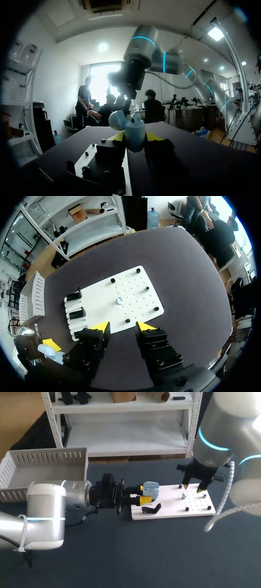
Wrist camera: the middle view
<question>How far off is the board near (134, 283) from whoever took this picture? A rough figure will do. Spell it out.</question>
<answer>Two hundred forty-four millimetres</answer>
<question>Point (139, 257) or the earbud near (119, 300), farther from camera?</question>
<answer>Point (139, 257)</answer>
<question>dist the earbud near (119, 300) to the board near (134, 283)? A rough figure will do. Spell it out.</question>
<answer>Seventy-four millimetres</answer>
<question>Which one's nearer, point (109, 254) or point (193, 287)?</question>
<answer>Point (193, 287)</answer>
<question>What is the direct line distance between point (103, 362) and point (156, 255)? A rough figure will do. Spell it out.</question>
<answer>Three hundred ninety-four millimetres</answer>
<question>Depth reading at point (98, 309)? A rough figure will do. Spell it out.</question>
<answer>Two hundred thirty-five millimetres</answer>
